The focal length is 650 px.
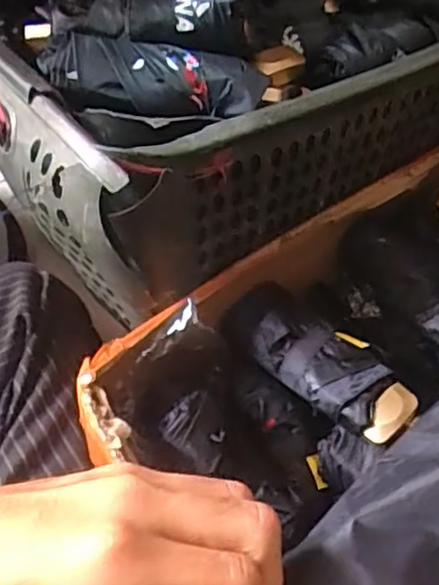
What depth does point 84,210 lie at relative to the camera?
0.431m

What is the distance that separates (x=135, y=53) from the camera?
1.429ft

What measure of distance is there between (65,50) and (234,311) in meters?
0.251

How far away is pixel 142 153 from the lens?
40.0cm

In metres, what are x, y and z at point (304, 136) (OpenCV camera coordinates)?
(0.065, -0.120, 0.481)

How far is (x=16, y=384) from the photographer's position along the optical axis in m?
0.525

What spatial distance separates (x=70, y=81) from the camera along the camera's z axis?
0.438m

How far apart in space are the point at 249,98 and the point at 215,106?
0.024 metres

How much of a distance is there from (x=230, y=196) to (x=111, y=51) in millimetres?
135

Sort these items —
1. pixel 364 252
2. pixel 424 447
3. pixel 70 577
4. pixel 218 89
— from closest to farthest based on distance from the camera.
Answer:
pixel 70 577 < pixel 424 447 < pixel 218 89 < pixel 364 252

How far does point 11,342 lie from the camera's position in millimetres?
536

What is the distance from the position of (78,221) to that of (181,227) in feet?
0.268

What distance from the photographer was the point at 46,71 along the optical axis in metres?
0.433

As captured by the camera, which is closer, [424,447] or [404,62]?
[424,447]

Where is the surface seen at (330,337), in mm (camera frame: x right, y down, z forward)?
(91, 36, 530)

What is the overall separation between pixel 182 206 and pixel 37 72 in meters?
0.136

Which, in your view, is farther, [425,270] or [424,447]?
[425,270]

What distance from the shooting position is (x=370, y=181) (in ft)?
1.919

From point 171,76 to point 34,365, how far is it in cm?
25.3

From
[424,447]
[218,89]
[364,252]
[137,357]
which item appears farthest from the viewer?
[364,252]

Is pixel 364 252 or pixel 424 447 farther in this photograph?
pixel 364 252

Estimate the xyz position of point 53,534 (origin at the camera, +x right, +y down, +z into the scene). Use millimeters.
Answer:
(-49, 71, 207)

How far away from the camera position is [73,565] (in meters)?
0.199
